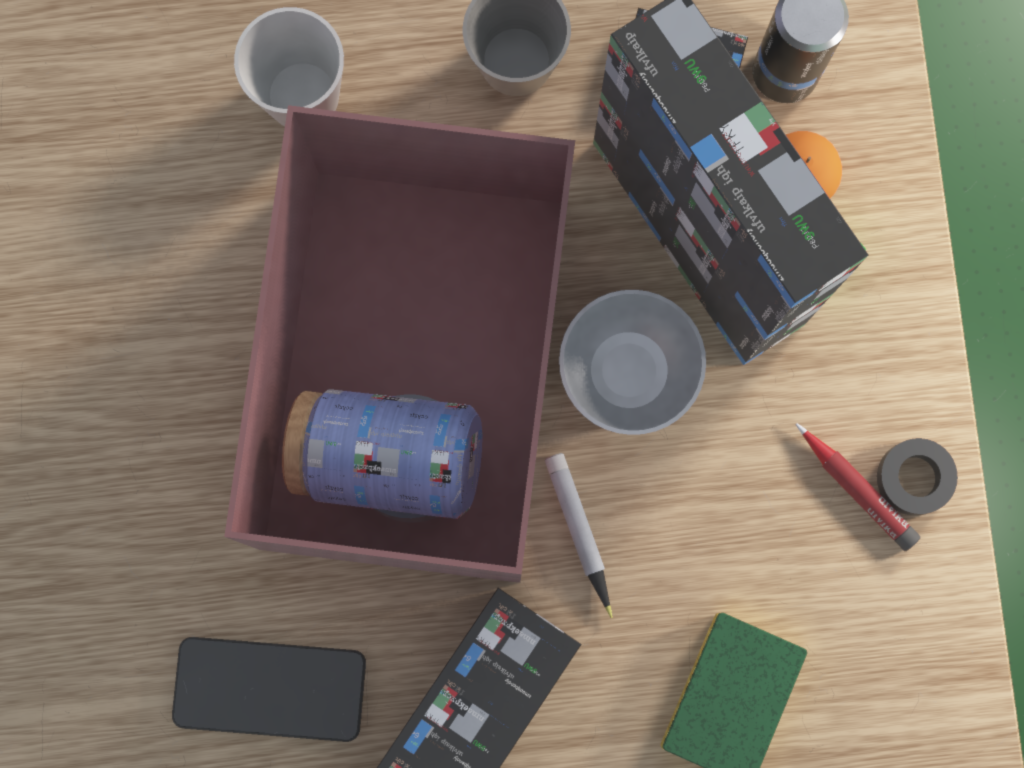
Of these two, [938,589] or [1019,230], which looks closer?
[938,589]

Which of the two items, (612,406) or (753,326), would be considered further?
(612,406)

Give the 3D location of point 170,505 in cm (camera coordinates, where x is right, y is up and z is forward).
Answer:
(-26.0, -9.3, 139.1)

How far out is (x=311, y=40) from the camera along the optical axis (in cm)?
139.3

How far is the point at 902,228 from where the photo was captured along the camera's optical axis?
4.662 feet

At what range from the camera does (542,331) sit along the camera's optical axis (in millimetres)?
1407

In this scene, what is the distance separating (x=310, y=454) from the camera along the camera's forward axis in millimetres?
1267

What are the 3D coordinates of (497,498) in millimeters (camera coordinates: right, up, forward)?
(-11, -87, 1388)

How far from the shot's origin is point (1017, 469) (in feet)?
6.73

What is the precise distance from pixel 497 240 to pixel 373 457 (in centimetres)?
24.1

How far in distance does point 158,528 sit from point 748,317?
474 mm

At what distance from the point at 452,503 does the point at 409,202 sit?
0.910 ft

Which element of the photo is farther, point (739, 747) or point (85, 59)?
point (85, 59)

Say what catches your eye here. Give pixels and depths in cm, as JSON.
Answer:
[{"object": "cup", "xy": [290, 62], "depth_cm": 143.0}, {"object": "sponge", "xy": [733, 696], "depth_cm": 134.4}]

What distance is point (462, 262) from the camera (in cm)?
141.4

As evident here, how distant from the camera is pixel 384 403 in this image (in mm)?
1280

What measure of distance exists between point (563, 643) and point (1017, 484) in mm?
914

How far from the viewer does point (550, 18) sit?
4.588 ft
